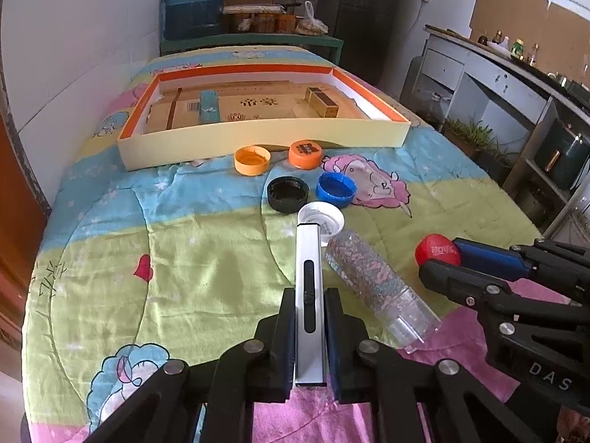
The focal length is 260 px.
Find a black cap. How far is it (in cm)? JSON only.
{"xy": [288, 194], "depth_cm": 19.0}
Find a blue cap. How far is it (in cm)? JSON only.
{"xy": [335, 190], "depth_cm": 20.5}
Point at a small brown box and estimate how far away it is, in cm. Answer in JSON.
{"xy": [322, 101], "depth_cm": 29.5}
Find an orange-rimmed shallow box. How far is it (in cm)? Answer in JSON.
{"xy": [264, 142], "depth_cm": 22.6}
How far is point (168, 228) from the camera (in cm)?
15.8
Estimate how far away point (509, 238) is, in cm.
21.2
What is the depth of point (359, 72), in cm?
202.6
